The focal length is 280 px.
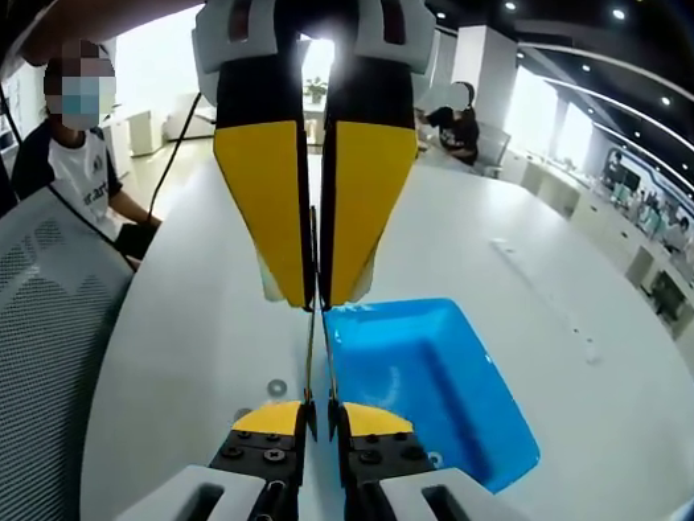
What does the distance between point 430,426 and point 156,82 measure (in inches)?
184.28

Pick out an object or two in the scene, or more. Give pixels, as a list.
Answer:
- thin metal tweezers (309, 349)

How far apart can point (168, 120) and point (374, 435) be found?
4.675m

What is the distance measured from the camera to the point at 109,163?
0.591 meters

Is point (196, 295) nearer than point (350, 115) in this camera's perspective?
No

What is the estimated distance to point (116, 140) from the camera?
209.8 cm

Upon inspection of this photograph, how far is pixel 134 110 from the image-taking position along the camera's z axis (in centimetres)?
265.3

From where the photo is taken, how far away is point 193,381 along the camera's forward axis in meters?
0.187

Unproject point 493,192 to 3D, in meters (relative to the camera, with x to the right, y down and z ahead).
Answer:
(0.467, -0.220, 0.783)

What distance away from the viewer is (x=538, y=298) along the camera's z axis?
0.361 metres

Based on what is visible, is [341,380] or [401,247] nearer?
[341,380]

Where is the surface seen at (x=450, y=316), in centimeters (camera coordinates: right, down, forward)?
(9.4, 5.0, 23.8)

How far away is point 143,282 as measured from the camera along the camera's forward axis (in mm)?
264

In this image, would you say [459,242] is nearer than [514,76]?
Yes

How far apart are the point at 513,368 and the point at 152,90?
4.709 m

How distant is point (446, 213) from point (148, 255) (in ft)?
1.750

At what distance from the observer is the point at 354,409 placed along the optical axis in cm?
9.3

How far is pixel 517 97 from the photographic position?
2949 millimetres
